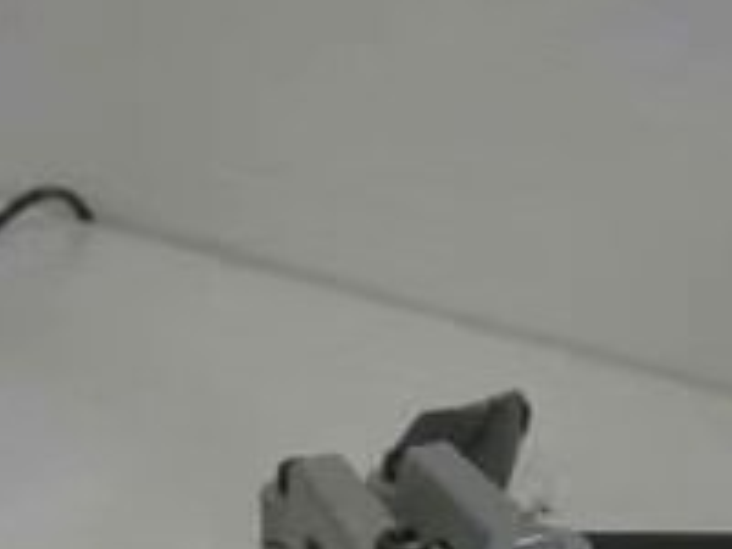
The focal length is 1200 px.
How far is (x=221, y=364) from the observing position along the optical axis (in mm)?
587

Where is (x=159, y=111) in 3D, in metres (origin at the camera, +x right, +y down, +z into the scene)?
(-0.108, -0.090, 0.702)

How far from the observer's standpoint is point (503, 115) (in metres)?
0.61

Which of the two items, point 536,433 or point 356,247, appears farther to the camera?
point 356,247

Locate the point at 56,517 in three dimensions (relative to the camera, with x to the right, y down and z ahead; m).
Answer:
(-0.101, 0.082, 0.469)

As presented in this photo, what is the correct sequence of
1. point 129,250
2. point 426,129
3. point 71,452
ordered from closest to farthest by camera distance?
point 71,452 → point 426,129 → point 129,250

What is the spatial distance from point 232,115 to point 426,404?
8.24 inches

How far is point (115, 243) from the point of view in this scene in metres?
0.71

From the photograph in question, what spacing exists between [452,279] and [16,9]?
29.0 cm

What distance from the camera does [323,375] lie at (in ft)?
1.91

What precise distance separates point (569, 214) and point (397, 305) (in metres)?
0.11

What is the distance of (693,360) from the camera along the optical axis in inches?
23.47

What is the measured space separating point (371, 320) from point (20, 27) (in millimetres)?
266

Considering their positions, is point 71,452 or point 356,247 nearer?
point 71,452

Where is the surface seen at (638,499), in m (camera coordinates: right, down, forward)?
(0.111, 0.093, 0.494)

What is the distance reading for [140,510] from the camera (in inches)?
18.71

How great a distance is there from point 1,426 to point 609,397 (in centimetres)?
25.5

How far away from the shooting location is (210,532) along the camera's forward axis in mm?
464

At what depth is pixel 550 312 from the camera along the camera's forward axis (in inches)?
24.63

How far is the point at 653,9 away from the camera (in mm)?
555

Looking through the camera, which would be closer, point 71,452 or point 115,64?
point 71,452

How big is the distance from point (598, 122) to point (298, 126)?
0.545 ft

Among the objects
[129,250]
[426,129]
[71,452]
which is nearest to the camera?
[71,452]
